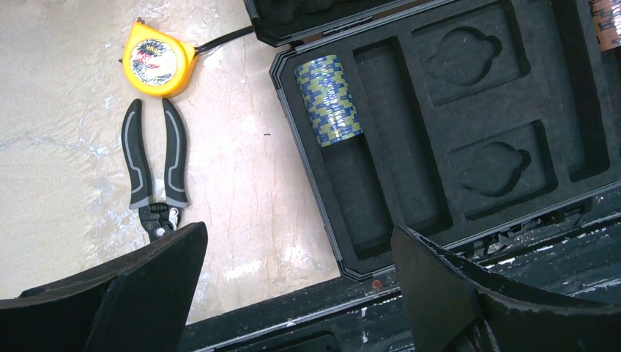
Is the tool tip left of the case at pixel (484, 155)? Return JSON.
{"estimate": true}

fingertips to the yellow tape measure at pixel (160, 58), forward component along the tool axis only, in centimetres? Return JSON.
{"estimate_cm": 18.5}

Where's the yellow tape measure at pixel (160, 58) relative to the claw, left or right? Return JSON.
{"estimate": "left"}

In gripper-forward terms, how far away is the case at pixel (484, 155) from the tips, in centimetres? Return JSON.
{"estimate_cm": 13.4}

